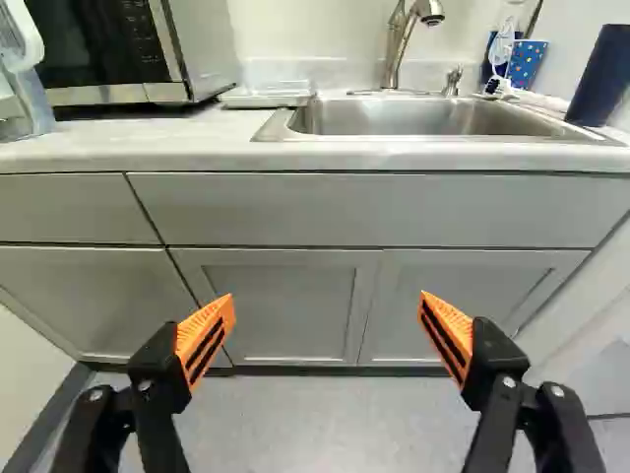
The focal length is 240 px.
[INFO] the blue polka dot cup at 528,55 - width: 76 mm
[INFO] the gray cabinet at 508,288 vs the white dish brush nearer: the gray cabinet
